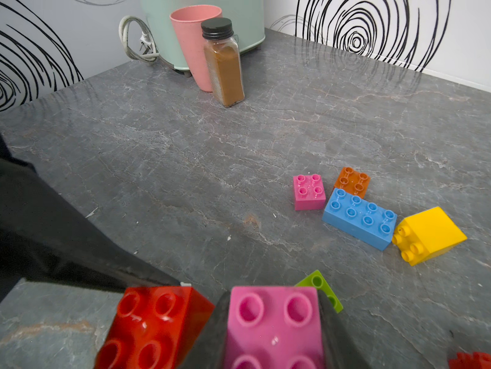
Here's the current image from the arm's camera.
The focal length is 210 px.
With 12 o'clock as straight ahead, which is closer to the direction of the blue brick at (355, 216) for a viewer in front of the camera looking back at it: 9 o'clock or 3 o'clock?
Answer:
9 o'clock
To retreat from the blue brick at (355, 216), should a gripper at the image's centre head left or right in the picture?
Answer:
Left
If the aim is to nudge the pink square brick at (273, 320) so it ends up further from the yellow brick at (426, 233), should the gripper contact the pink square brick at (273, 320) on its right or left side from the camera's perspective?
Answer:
Right
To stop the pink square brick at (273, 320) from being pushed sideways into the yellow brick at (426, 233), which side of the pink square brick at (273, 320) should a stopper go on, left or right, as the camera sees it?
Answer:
Right
